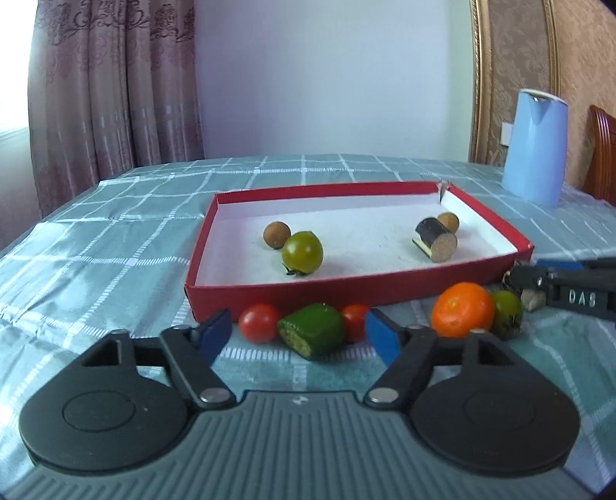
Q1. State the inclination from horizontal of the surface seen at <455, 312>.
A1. 50 deg

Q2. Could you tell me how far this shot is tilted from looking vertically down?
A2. 60 deg

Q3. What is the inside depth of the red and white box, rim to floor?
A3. 3.1 cm

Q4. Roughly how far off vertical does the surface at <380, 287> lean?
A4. 2 deg

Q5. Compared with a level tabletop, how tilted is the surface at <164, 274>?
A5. 0 deg

